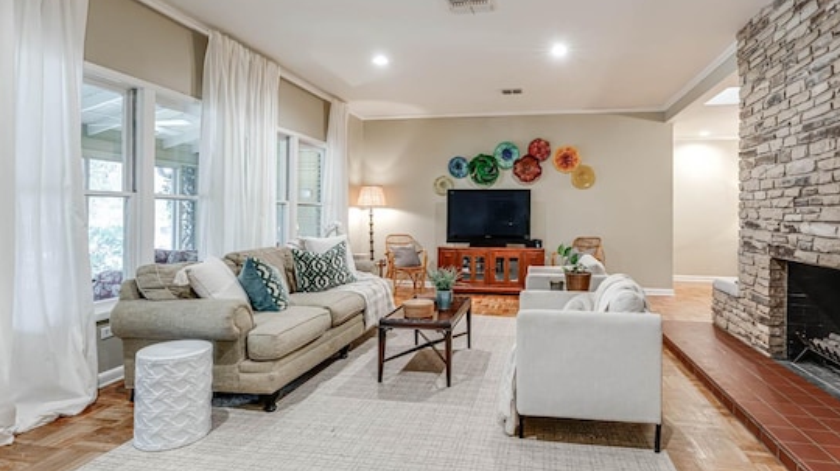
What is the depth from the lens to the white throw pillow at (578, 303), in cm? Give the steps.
Edge pixels: (563, 307), (593, 307)
Actual size across the view ≈ 18.4 cm
Size in the image = 593 − 563 = 30 px
Focal length ≈ 470 px
Distance = focal length × actual size / size in the image = 470 × 18.4 / 30 = 288.3 cm
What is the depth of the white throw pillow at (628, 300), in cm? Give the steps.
Edge pixels: (604, 308), (647, 309)
Actual size across the view ≈ 22.1 cm
Size in the image = √((647 − 604)² + (309 − 308)²) = 43 px
Distance = focal length × actual size / size in the image = 470 × 22.1 / 43 = 241.6 cm
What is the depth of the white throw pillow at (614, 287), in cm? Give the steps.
Edge pixels: (594, 310), (634, 281)
Actual size across the view ≈ 30.0 cm
Size in the image = √((634 − 594)² + (310 − 281)²) = 49 px
Distance = focal length × actual size / size in the image = 470 × 30.0 / 49 = 287.8 cm
